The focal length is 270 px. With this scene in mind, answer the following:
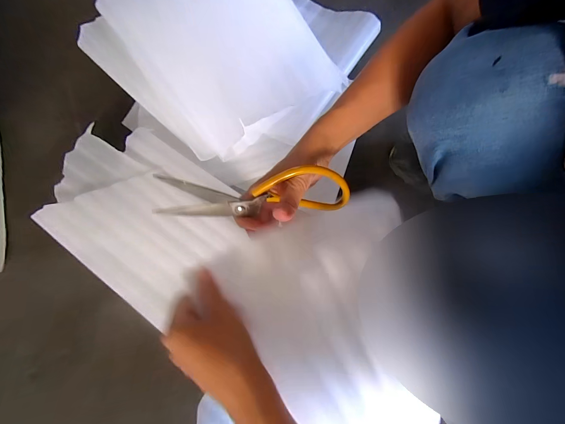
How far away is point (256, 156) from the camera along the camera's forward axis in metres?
0.584

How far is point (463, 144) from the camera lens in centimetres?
20.0

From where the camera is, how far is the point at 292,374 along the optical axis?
23.2 cm

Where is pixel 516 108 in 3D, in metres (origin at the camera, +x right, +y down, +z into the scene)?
(0.154, -0.067, 0.174)

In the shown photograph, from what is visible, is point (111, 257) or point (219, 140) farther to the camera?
point (219, 140)

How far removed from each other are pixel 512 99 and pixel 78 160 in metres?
0.615

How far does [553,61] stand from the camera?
16.1cm

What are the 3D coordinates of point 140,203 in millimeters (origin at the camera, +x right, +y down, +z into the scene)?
(-255, -15, 490)

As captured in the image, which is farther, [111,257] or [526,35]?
[111,257]

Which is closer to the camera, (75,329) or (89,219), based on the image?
(89,219)

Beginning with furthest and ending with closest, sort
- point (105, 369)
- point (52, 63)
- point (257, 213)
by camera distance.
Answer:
point (52, 63), point (105, 369), point (257, 213)

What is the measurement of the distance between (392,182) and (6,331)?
830mm

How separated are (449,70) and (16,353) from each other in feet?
2.684

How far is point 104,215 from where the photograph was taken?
478 millimetres

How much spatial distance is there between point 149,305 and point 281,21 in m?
0.612

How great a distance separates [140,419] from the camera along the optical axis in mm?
508

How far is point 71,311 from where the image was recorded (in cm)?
54.5

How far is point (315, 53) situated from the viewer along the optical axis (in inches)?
22.74

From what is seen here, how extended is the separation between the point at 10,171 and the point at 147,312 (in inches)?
19.09

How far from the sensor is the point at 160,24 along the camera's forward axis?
1.683 ft

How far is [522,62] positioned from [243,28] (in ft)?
1.754

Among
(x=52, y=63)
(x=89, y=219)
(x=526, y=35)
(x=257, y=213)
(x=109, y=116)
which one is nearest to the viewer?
(x=526, y=35)

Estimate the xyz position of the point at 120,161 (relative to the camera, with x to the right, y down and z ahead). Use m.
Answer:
(-0.303, -0.094, 0.517)
